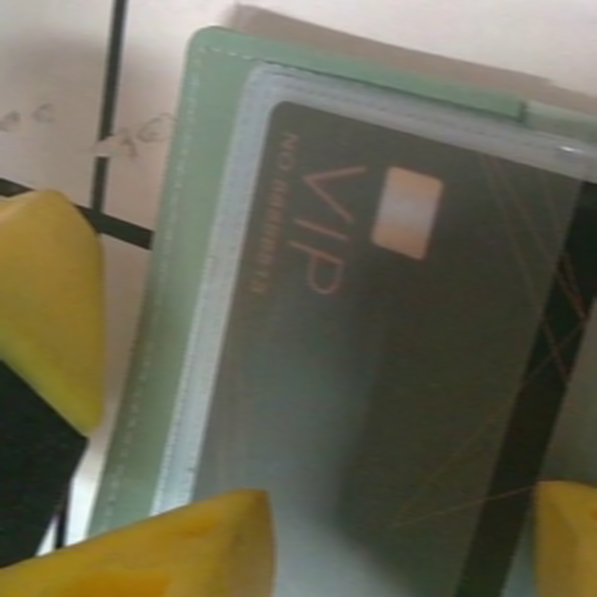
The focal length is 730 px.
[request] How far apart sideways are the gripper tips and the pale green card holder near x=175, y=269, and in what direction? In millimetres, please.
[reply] 38 mm left to line up with the pale green card holder near x=175, y=269.
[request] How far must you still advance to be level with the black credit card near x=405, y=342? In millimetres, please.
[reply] Something like 16 mm.
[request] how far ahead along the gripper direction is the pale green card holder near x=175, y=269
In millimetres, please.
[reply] Around 43 mm forward.
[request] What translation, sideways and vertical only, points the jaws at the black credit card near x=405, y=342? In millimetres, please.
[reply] You'd go 1 mm right and 18 mm up.
